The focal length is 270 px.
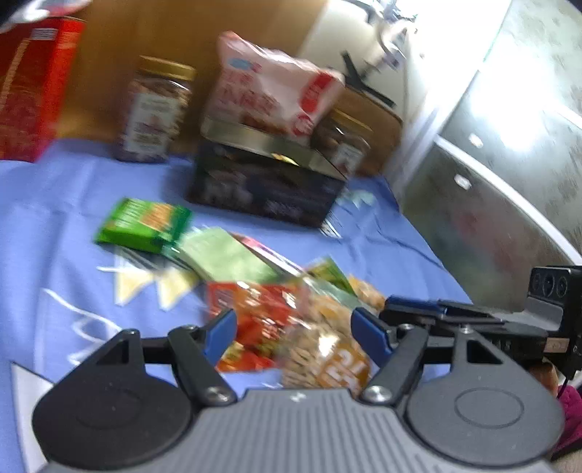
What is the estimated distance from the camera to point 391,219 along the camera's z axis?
57.8 centimetres

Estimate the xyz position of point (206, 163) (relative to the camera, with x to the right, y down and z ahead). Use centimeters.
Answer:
(-10.5, -10.1, 29.0)

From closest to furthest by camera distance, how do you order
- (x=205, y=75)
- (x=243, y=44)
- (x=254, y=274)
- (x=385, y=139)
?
(x=254, y=274) → (x=243, y=44) → (x=205, y=75) → (x=385, y=139)

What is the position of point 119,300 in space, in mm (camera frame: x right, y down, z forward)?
(-130, 36, 165)

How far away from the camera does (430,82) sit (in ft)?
1.965

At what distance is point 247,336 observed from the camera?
0.190 m

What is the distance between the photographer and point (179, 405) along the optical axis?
52 millimetres

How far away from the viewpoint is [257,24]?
0.344m

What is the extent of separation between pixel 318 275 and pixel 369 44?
536 mm

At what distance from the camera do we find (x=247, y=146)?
1.344 feet

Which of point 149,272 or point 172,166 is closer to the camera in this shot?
point 149,272

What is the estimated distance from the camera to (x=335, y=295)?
23.6cm

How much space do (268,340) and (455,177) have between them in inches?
25.31

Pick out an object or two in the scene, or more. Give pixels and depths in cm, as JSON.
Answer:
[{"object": "red packet", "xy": [255, 313], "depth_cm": 20.0}, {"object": "dark open box", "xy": [269, 182], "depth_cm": 33.0}, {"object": "pink bag", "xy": [276, 98], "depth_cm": 39.9}]

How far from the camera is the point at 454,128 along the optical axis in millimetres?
586

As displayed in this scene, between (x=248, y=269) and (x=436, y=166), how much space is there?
633mm

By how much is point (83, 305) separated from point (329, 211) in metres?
0.327

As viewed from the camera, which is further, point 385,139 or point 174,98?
point 385,139
